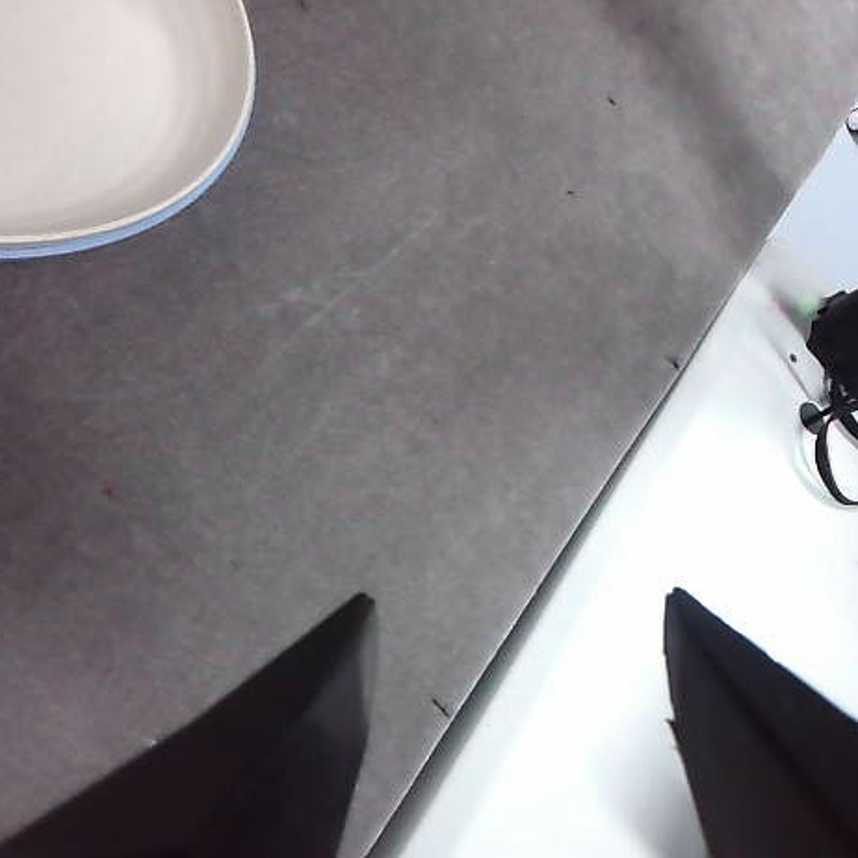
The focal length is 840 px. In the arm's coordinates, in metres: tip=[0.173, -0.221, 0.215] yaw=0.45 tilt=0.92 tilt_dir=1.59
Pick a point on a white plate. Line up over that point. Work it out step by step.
White plate: at (86, 91)
Going straight down, the gripper lands at: (239, 734)
Error right in the picture: about -0.091 m
Error up in the picture: about 0.219 m
Picture right, in the arm's axes = (cos(yaw), sin(yaw)) = (cos(0.45), sin(0.45)) = (0.900, 0.435)
Picture up, in the arm's axes = (-sin(yaw), cos(yaw)) = (-0.435, 0.900)
Move = error right * picture right + error up * picture up = -0.091 * (0.900, 0.435) + 0.219 * (-0.435, 0.900) = (-0.177, 0.158) m
Goal = tip + move = (0.173, -0.221) + (-0.177, 0.158) = (-0.004, -0.063) m
Distance to move = sqrt((-0.177)^2 + 0.158^2) = 0.237 m
Lined up to begin with (within 0.02 m)? 0.237 >= 0.02, so no
